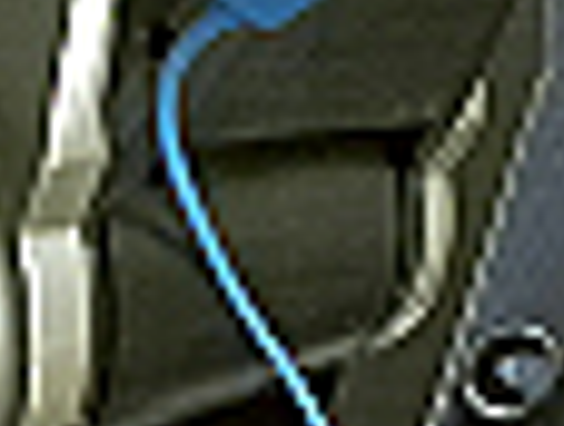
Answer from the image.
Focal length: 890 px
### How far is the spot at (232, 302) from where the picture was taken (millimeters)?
It's 259 mm away.

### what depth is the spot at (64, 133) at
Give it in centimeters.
I'd say 20.3 cm.

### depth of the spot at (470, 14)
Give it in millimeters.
Roughly 255 mm from the viewpoint.

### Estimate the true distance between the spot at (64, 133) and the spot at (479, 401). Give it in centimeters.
The distance is about 109.7 cm.

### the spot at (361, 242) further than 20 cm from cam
yes

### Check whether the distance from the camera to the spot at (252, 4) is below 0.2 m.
yes

